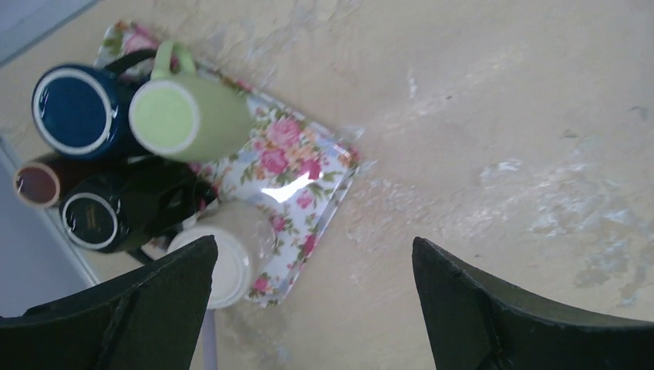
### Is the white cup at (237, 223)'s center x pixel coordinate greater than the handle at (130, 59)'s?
Yes

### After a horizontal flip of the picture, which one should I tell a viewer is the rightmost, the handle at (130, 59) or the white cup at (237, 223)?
The handle

